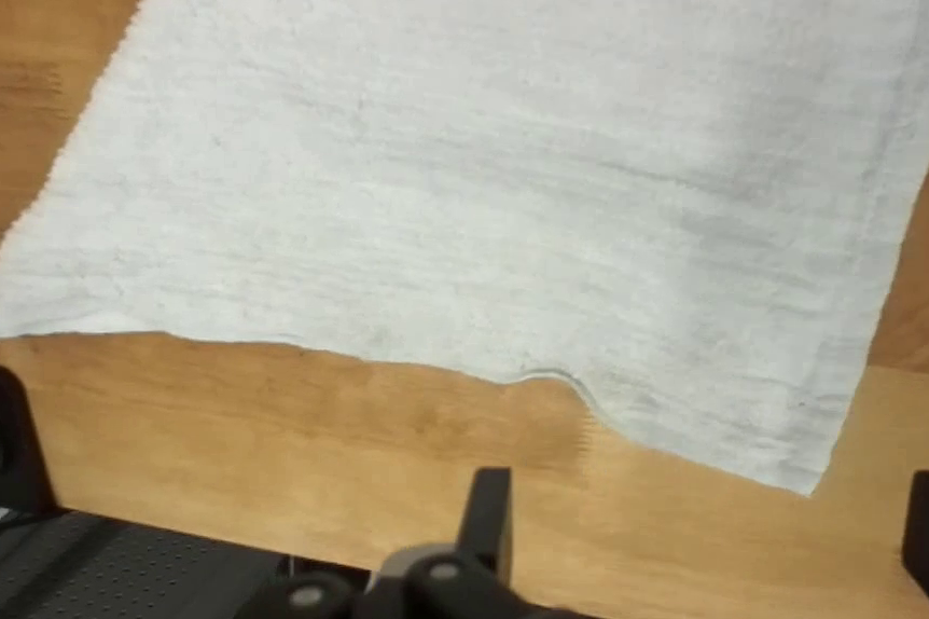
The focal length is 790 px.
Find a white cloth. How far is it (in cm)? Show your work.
Position in the image: (505, 190)
Edge pixels: (93, 94), (898, 247)
Span in the image = sqrt((898 - 93)^2 + (247 - 94)^2) = 819 px
Real span: about 29.9 cm
Distance = focal length * real span / span in the image = 790 * 29.9 / 819 = 28.8 cm
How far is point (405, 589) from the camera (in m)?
0.113
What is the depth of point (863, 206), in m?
0.268
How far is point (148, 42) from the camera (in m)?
0.286
